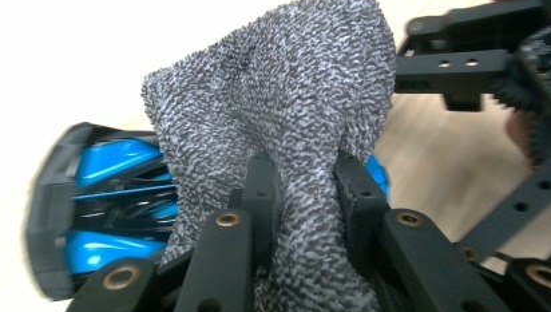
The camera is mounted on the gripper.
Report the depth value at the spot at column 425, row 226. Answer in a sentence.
The spot at column 425, row 226 lies at roughly 6.3 centimetres from the camera.
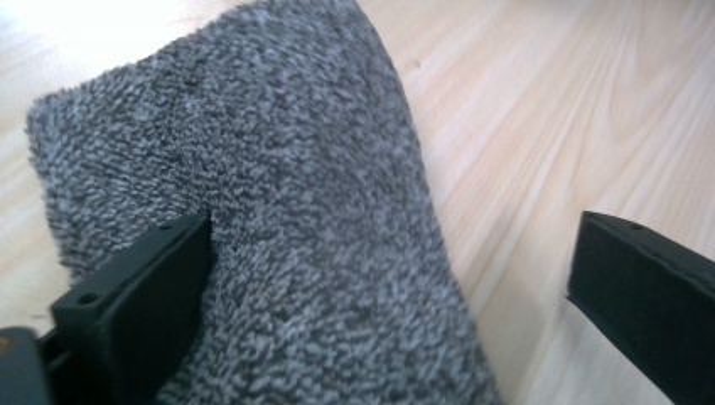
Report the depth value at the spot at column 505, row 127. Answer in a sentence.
The spot at column 505, row 127 lies at roughly 13.8 centimetres from the camera.
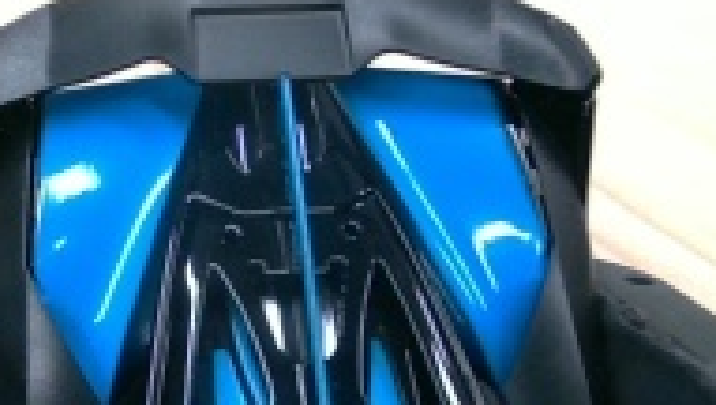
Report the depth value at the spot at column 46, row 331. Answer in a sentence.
The spot at column 46, row 331 lies at roughly 7.3 centimetres from the camera.
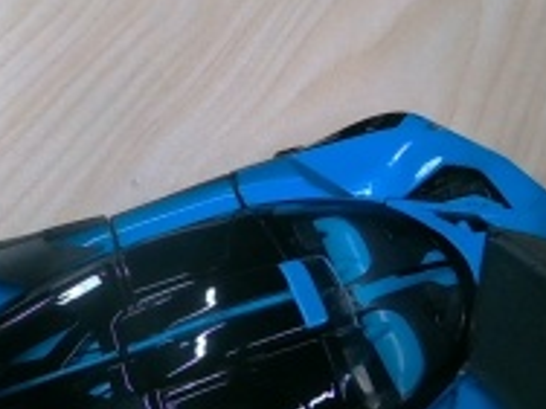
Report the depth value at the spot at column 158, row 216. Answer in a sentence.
The spot at column 158, row 216 lies at roughly 11.4 centimetres from the camera.
